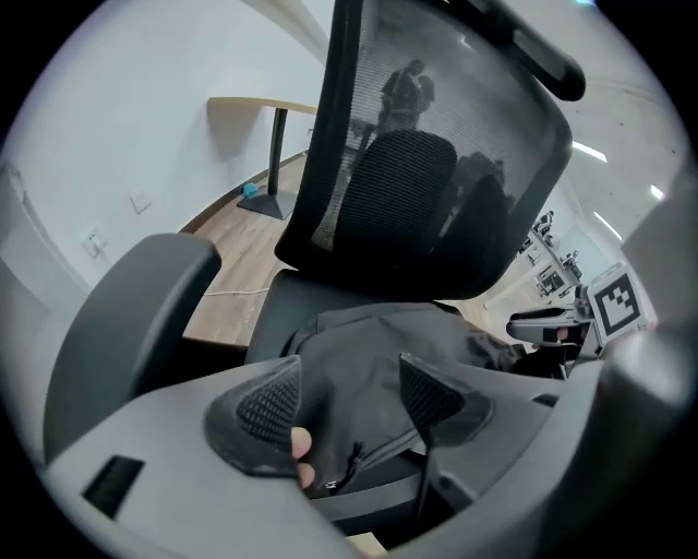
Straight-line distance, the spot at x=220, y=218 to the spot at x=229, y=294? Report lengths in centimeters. approx. 59.4cm
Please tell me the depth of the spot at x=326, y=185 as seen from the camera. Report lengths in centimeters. approx. 18.8cm
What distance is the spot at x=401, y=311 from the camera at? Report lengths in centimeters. approx. 29.7cm
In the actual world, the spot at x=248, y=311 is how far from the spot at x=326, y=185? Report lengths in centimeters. approx. 67.7cm
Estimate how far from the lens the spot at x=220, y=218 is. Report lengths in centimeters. approx. 88.9cm
